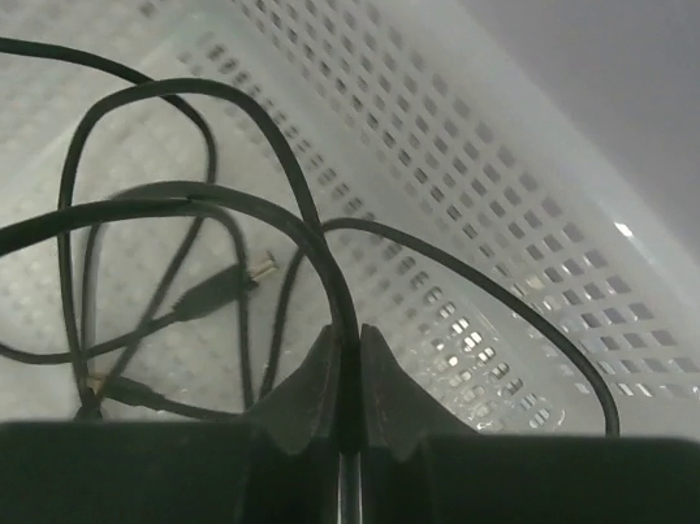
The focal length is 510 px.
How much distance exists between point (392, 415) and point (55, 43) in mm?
258

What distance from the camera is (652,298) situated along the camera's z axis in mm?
152

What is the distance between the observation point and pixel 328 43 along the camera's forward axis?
21.5cm

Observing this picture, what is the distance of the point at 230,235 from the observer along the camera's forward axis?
0.841 feet

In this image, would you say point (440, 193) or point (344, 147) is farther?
point (344, 147)

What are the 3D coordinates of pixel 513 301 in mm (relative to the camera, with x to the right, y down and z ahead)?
(71, 17, 219)

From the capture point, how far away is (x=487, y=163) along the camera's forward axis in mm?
179

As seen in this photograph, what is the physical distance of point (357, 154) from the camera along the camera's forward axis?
0.838 ft

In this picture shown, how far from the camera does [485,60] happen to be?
0.154 metres

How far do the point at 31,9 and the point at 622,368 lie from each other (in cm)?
29.5

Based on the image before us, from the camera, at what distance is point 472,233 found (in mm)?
224

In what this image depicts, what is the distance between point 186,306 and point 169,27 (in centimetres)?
14.8

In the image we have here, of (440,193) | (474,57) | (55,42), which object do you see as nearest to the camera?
(474,57)

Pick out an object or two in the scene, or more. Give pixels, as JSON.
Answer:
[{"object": "black cable", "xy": [341, 308]}]

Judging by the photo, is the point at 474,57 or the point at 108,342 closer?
the point at 474,57

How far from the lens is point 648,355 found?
0.172 m

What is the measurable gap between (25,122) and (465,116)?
22.9cm

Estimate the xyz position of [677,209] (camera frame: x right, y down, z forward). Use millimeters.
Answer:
(155, -25, 238)
